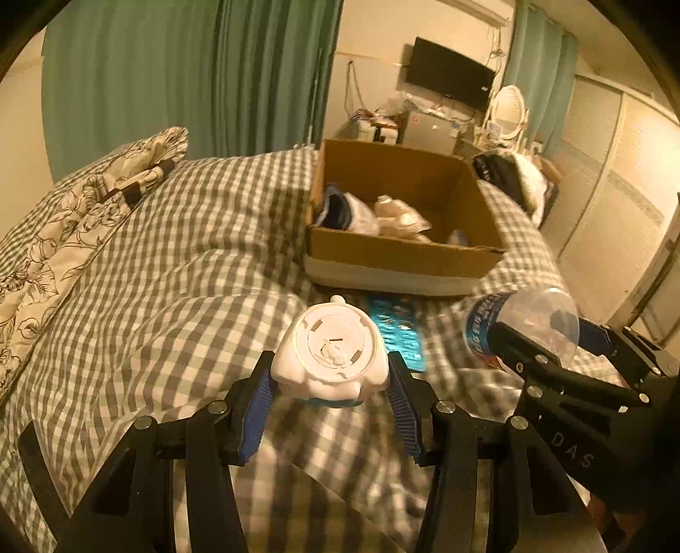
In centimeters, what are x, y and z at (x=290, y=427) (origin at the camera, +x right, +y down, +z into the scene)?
(-2.3, 7.8, 13.5)

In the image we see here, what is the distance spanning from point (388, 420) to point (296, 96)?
220.2cm

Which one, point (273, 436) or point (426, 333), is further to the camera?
point (426, 333)

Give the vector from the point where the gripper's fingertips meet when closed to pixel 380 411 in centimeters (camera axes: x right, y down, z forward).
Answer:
(4.1, 6.4, 6.5)

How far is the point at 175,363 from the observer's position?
153 mm

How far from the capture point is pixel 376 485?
138 mm

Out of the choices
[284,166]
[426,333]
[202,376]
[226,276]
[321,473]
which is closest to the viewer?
[321,473]

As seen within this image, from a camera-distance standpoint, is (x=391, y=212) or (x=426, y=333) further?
(x=391, y=212)

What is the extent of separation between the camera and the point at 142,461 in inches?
1.78

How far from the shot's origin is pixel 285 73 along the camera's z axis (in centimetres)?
146.2

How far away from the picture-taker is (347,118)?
1.724m

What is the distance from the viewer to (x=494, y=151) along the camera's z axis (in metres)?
0.975

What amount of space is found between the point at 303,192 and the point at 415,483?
15.47 inches

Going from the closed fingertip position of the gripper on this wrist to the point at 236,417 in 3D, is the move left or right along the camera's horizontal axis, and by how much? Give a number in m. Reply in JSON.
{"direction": "left", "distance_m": 0.028}

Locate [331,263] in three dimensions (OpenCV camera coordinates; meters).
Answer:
(0.001, -0.027, 0.264)

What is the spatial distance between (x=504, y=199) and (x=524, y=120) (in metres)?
2.192

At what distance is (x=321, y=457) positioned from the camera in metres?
0.132

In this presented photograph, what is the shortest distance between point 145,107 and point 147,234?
1123mm

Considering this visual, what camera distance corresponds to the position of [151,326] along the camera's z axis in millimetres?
192

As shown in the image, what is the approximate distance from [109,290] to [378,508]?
37.9 cm

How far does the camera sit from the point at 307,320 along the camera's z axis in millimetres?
111

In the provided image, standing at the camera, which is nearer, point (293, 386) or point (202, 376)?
point (293, 386)

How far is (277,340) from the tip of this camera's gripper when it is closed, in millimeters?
85

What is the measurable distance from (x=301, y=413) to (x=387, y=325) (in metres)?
0.159

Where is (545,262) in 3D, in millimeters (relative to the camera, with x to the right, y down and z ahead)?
(350, -46, 318)

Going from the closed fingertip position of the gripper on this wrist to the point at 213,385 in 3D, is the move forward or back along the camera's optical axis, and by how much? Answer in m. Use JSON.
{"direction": "forward", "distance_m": 0.019}

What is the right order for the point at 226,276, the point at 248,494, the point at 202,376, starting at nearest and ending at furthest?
the point at 248,494
the point at 202,376
the point at 226,276
